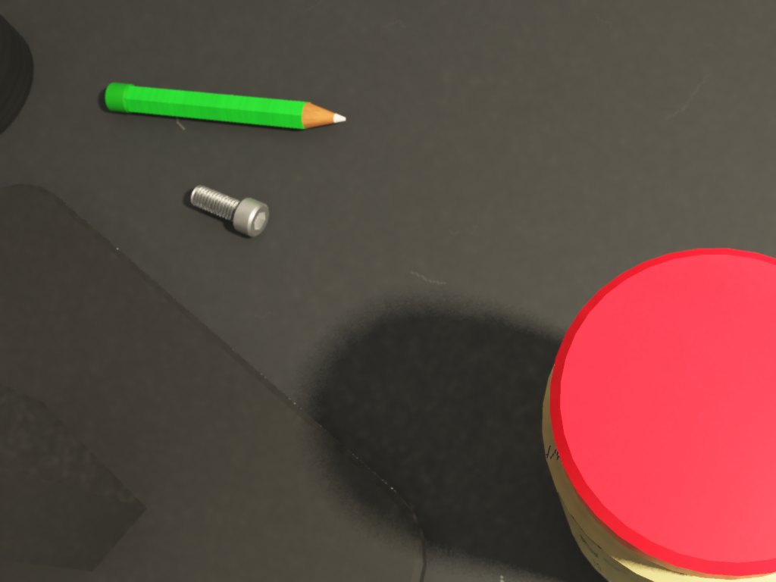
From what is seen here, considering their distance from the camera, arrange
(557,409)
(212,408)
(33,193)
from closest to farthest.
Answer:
(557,409) < (212,408) < (33,193)

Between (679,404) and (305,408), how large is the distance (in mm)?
162

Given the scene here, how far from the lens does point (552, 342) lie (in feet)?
0.97

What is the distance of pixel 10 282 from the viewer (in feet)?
1.10

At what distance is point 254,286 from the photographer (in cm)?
32.6

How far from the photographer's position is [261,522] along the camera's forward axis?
287 mm

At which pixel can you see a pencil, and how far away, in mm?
[217,107], 343 mm

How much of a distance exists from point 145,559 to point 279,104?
0.16 metres

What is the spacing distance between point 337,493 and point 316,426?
0.074 ft

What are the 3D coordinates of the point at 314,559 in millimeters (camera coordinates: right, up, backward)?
(-22, -79, -280)

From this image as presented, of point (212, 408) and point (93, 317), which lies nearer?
point (212, 408)

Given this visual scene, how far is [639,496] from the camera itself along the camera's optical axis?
0.532ft

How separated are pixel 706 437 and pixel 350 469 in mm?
143

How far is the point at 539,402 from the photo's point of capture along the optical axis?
0.29 m

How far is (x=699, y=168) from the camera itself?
1.003 ft

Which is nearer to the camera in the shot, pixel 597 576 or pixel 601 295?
pixel 601 295

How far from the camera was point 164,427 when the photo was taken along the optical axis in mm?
305

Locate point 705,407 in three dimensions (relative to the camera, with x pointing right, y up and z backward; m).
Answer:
(0.055, -0.020, -0.165)
